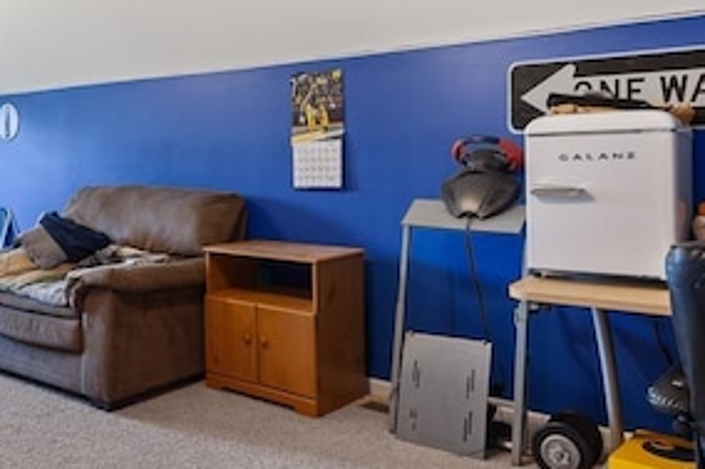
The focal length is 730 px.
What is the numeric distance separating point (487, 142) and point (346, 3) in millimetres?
974

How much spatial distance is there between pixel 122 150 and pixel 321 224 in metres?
1.65

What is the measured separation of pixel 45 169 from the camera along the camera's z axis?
5257 millimetres

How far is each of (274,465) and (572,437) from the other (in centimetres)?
110

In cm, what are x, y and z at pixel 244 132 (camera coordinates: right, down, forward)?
(-65, -61, 426)

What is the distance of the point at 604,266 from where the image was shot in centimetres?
285

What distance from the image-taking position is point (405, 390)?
3333mm

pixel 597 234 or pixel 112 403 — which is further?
pixel 112 403

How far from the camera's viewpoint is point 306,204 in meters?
4.09

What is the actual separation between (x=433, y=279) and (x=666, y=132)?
133 centimetres

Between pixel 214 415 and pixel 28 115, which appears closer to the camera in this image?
pixel 214 415

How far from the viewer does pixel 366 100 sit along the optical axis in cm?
382

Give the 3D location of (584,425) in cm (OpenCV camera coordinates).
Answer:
(82, 69, 305)

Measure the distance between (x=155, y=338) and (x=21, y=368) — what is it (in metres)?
0.81

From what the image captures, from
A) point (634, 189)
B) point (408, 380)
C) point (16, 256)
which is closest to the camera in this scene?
point (634, 189)

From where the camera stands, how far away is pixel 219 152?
14.3 ft

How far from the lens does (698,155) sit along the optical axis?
318 centimetres

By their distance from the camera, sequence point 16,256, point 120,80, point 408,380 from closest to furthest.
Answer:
point 408,380
point 16,256
point 120,80

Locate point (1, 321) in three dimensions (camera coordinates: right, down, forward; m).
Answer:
(-1.90, 0.48, 3.72)

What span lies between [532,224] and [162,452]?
1.71 m

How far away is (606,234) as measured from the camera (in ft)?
9.33

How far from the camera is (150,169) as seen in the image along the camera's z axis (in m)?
4.67

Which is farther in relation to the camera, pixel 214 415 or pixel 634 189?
pixel 214 415
